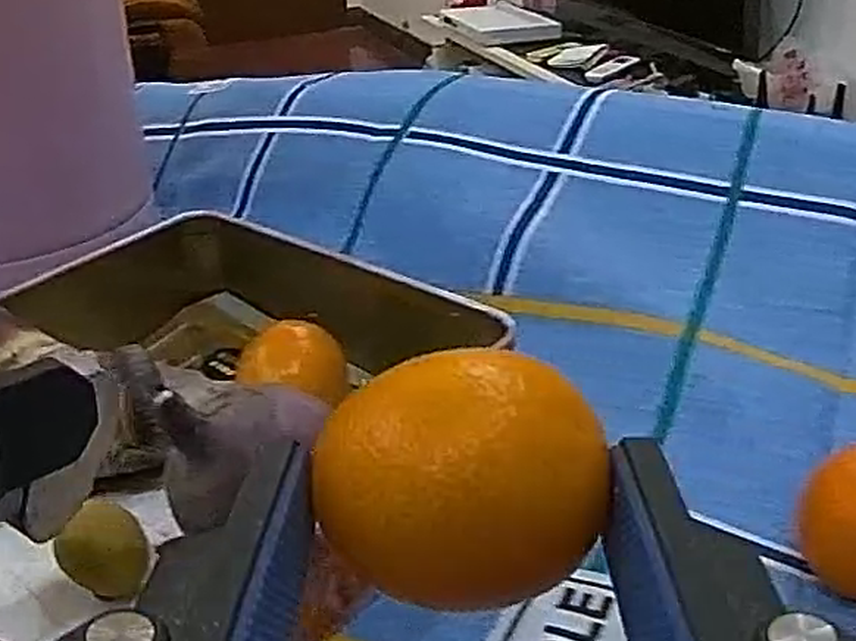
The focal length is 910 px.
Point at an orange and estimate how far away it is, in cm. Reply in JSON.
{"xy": [461, 480], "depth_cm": 10.4}
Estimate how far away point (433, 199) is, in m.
0.386
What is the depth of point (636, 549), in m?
0.097
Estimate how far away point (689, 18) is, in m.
1.852
